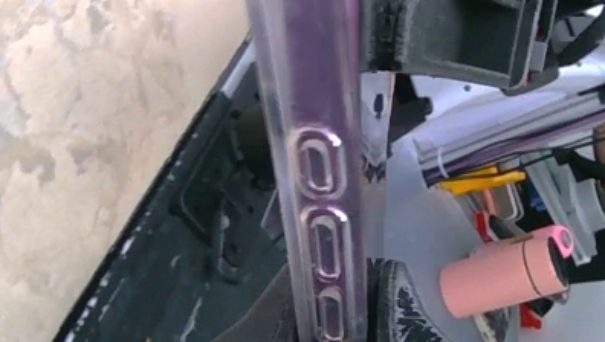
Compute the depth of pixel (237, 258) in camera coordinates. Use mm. 472
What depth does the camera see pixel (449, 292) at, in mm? 748
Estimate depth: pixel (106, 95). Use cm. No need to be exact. 44
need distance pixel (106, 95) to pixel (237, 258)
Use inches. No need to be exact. 6
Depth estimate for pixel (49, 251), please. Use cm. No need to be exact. 37
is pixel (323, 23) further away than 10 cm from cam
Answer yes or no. No
